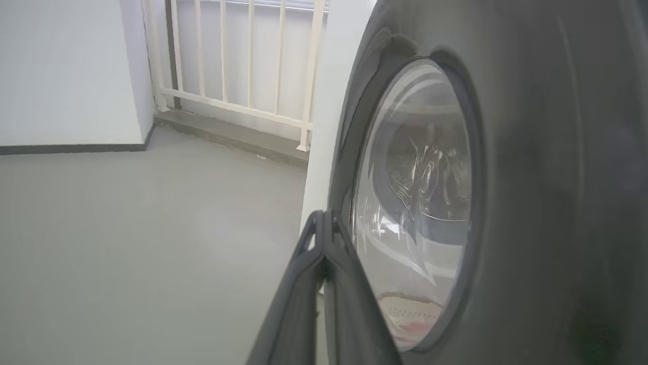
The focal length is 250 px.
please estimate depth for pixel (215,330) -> 56.9 cm
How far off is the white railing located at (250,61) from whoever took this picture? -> 134.3 cm
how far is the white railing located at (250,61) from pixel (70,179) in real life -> 99.8 cm
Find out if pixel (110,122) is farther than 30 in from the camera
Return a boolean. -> True
